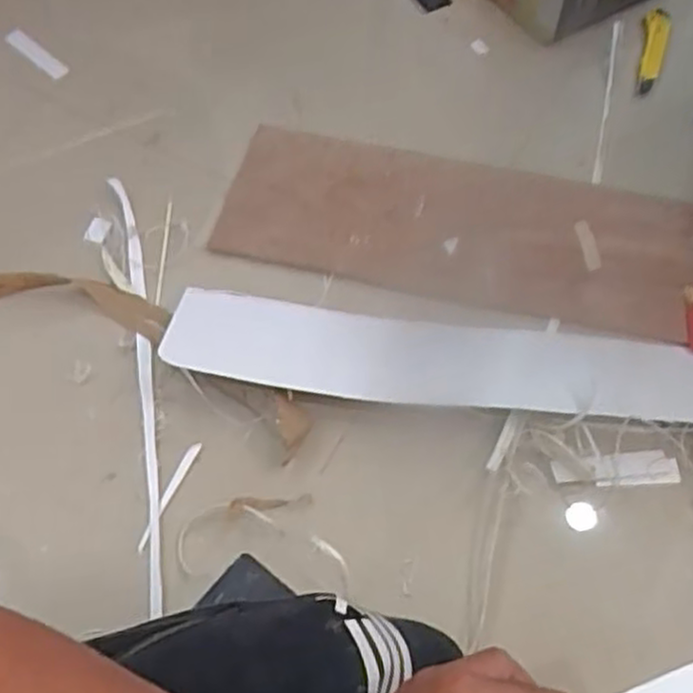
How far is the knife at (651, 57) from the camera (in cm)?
105.9
